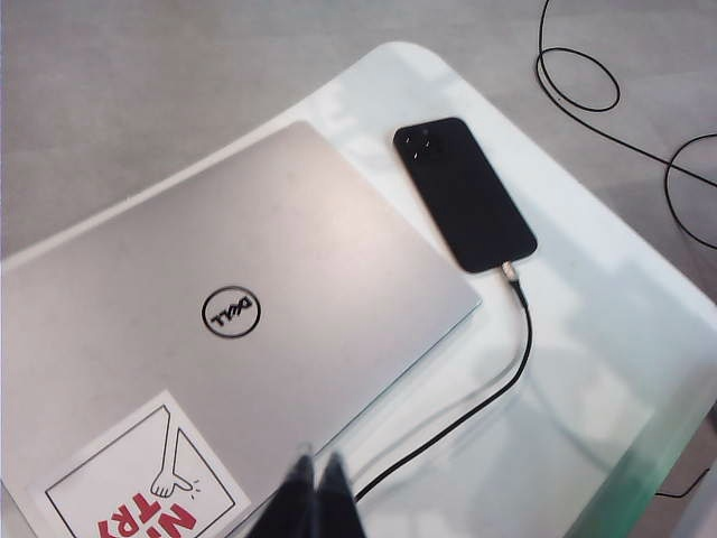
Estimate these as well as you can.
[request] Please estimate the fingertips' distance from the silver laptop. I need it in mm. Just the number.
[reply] 289
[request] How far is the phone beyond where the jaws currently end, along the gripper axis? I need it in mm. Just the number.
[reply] 355
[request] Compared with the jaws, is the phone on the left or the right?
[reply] right
